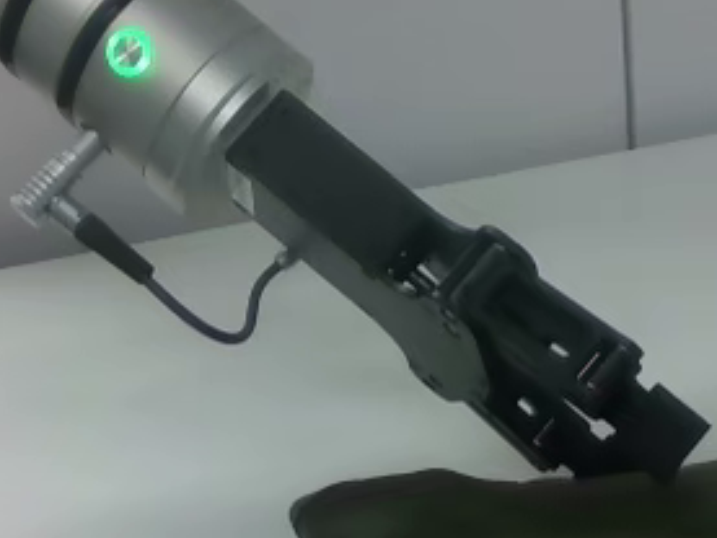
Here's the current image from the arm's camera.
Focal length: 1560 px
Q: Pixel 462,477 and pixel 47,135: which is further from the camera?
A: Pixel 47,135, it's more distant.
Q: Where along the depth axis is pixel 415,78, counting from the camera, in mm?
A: It's roughly 757 millimeters from the lens.
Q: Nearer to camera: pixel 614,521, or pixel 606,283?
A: Pixel 614,521 sits closer.
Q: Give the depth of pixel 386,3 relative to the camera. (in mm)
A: 740 millimeters, roughly.
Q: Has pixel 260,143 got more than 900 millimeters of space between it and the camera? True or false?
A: False
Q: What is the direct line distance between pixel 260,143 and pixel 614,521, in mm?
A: Just about 153 millimeters.
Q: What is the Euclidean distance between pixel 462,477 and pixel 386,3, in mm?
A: About 316 millimeters, straight-line.
